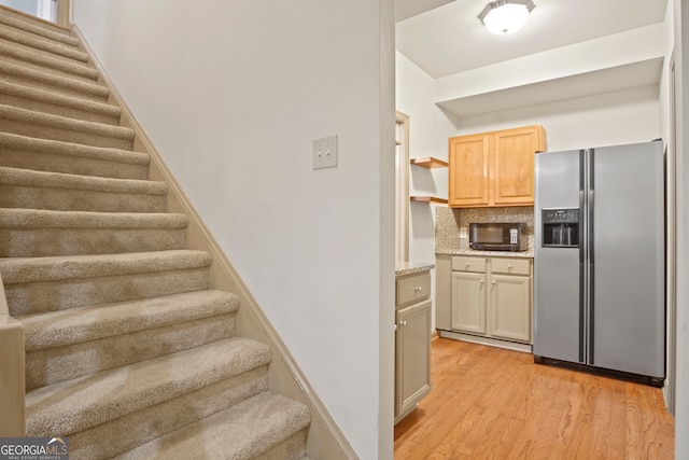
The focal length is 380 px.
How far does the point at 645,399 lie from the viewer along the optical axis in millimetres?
2631

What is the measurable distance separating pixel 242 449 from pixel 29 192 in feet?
5.37

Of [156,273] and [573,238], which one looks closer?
[156,273]

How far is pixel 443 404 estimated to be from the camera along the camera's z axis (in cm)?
249

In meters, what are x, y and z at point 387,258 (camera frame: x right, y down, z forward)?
(0.16, 0.10, 1.42)

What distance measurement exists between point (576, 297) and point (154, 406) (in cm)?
318

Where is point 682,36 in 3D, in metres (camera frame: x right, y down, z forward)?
(1.14, -0.65, 1.28)

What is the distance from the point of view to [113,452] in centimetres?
124

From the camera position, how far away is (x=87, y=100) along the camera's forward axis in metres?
2.75

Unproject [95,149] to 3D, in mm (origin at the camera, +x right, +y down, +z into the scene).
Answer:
(-1510, -489, 2299)

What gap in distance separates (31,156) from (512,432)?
3.08m

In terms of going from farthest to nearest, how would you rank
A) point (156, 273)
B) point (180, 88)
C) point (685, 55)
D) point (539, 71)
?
point (539, 71) → point (180, 88) → point (156, 273) → point (685, 55)

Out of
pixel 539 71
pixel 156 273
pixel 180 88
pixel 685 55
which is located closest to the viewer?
pixel 685 55

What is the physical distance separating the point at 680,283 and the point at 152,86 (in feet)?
9.94

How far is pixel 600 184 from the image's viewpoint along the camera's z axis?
3055mm

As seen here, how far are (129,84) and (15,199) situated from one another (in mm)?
1392

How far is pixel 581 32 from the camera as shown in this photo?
3221 mm

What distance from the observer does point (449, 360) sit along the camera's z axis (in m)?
3.38

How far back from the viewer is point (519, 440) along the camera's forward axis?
208 cm

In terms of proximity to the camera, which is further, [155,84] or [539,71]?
[539,71]

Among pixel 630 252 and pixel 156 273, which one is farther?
pixel 630 252

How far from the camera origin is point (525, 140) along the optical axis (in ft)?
12.6

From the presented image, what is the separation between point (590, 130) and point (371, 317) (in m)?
3.68
